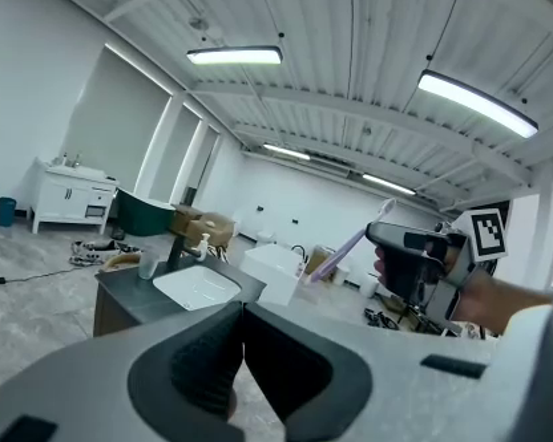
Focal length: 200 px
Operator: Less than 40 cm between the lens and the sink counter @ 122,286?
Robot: no
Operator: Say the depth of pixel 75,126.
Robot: 158.8 cm
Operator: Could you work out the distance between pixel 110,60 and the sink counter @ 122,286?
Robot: 308.3 cm
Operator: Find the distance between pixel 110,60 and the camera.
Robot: 161.4 cm
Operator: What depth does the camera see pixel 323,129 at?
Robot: 349.0 cm
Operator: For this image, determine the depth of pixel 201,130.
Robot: 391.3 cm
